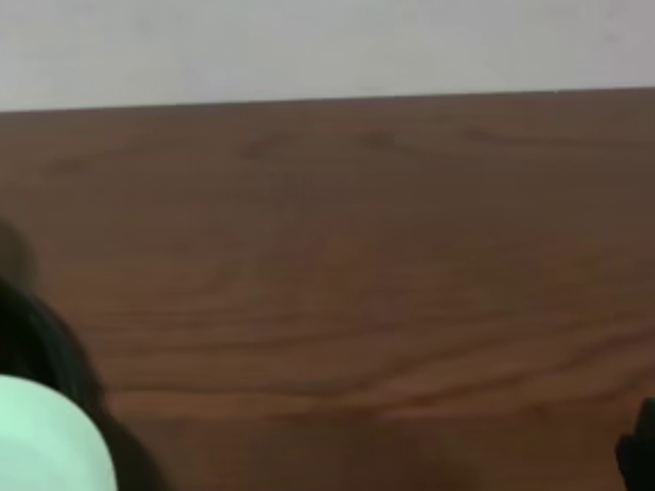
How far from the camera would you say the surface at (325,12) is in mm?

That's 569 millimeters.

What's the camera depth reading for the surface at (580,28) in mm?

The surface at (580,28) sits about 604 millimeters away.

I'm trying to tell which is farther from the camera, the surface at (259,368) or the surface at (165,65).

The surface at (165,65) is more distant.

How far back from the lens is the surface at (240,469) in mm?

314 millimeters, roughly.

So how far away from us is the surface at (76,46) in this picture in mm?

559 millimeters or so.

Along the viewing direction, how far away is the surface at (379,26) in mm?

Somewhere near 581 millimeters.

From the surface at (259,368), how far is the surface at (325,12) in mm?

Just about 318 millimeters.

